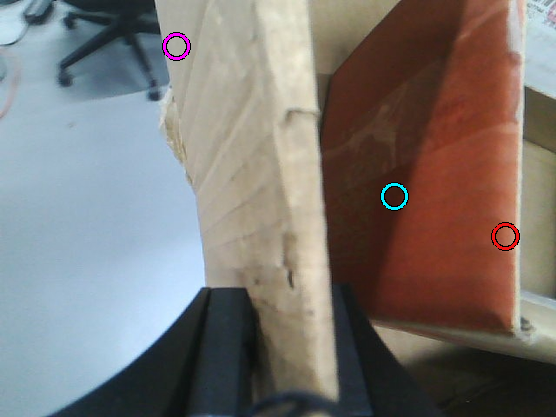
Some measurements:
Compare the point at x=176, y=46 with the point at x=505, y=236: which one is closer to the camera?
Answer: point at x=505, y=236
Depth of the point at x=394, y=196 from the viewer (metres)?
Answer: 0.201
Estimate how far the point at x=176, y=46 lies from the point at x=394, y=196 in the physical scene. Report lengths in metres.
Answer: 0.118
